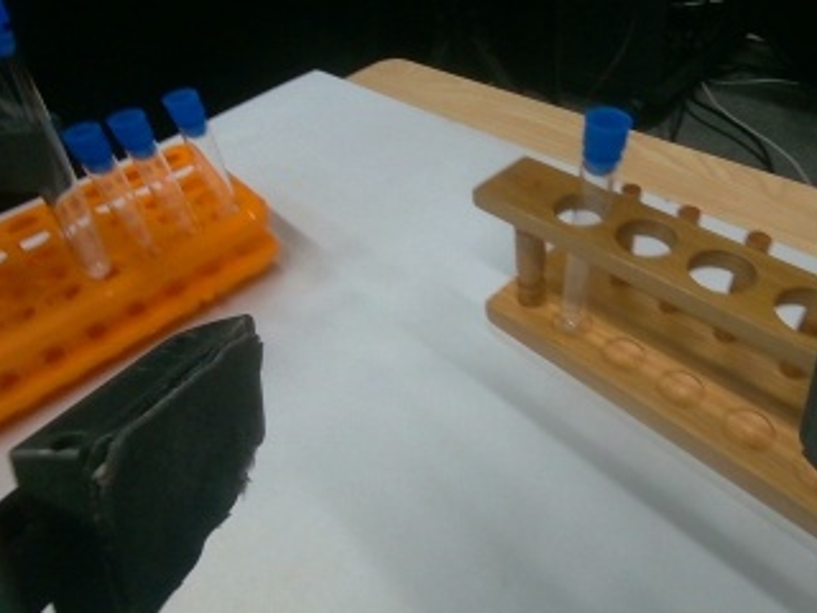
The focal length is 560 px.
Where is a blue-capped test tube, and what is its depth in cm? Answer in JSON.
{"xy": [131, 126], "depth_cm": 25.8}
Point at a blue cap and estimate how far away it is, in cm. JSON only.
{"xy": [608, 121], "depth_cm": 19.5}
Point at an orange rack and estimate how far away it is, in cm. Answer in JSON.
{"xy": [37, 323], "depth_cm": 26.6}
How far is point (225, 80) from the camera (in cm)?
106.5
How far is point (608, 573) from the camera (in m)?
0.206
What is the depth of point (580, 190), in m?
0.215
